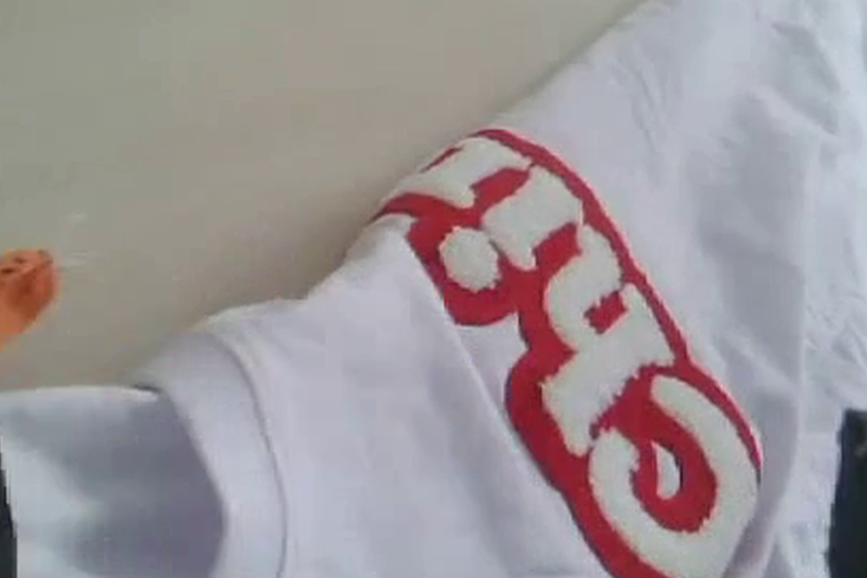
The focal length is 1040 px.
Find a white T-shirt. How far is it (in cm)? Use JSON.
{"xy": [474, 508], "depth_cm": 27.2}
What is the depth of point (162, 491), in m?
0.222
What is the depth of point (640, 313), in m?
0.337
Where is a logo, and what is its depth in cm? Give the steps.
Pixel: (649, 451)
Edges: (451, 150), (724, 571)
Size in the image = √((724 − 451)² + (571 − 150)²) = 502 px
True size ≈ 15.1 cm
Depth = focal length × true size ÷ size in the image = 1040 × 15.1 ÷ 502 = 31.3 cm
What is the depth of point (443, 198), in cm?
32.0
